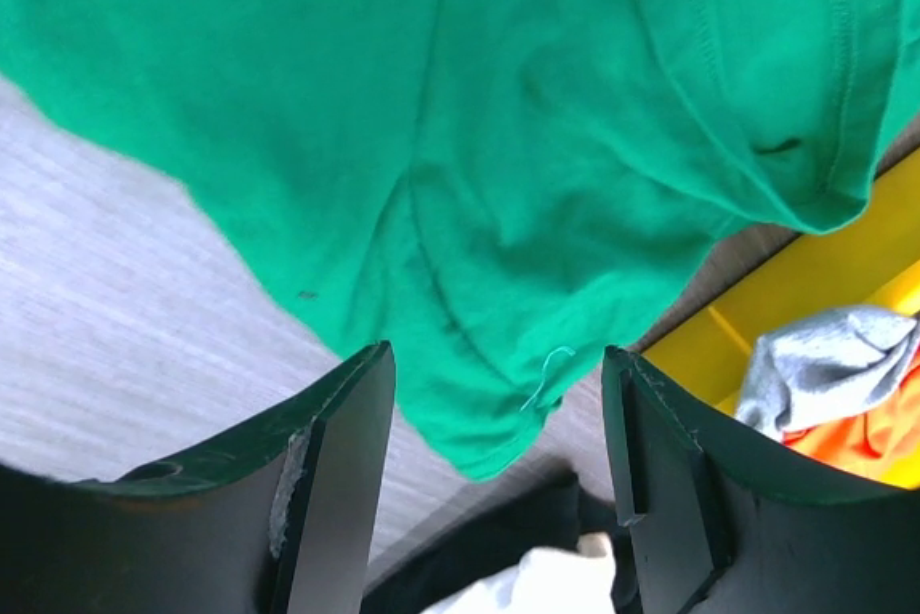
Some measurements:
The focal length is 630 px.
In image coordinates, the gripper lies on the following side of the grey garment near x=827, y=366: left.
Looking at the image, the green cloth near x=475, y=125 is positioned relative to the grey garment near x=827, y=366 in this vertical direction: up.
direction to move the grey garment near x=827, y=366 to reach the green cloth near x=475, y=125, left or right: left
